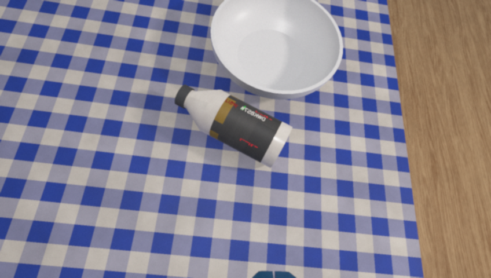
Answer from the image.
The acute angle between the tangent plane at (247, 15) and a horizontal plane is 38°.
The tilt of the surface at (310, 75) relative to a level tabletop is 32°.
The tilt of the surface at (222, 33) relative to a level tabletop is 47°.
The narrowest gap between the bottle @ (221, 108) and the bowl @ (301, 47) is 19 millimetres.
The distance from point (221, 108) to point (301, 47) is 206 millimetres.
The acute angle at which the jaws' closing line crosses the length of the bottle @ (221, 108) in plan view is 26°.
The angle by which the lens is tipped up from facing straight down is 24°.
